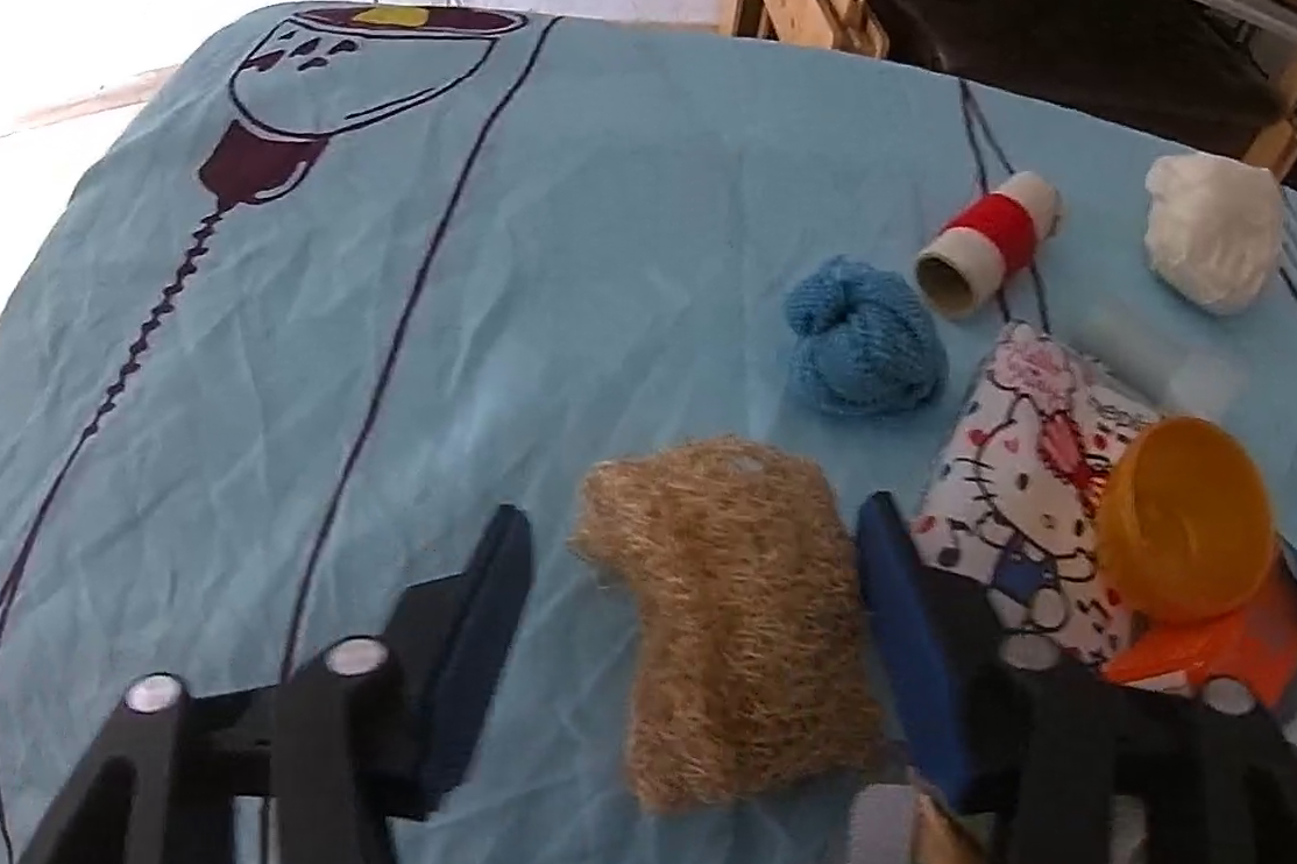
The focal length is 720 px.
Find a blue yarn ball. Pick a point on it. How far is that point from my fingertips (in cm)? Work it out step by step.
Where the fingertips would meet: pixel (688, 527), depth ≈ 13.1 cm
Blue yarn ball: pixel (862, 339), depth ≈ 14.8 cm
Ahead = object depth − fingertip depth = 14.8 − 13.1 = 1.7 cm
Right of the fingertips ≈ 3.6 cm
Down from the fingertips ≈ -3.5 cm
Straight-line distance = √(ahead² + right² + down²) = √(1.7² + 3.6² + (-3.5)²) = 5.3 cm
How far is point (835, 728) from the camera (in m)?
0.099
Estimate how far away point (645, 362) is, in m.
0.166
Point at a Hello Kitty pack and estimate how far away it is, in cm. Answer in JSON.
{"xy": [1023, 477], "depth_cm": 13.2}
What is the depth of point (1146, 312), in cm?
19.5
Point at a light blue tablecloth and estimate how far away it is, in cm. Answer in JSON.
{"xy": [277, 363], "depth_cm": 15.4}
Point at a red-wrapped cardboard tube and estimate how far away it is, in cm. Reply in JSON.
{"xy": [990, 239], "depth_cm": 17.7}
